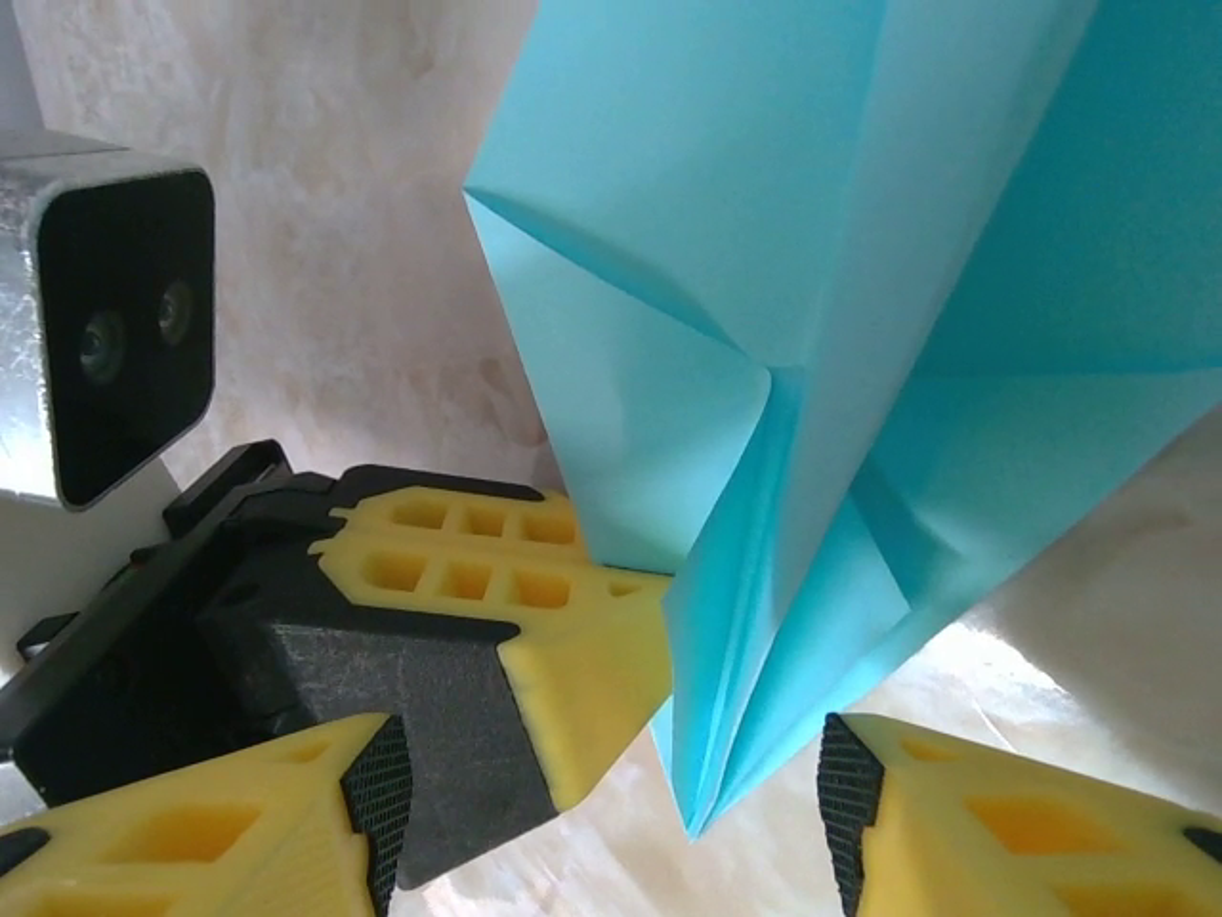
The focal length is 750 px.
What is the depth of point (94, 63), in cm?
36.6
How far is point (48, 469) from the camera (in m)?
0.09
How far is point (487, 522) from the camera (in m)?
0.14
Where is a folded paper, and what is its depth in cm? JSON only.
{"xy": [802, 287], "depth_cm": 10.4}
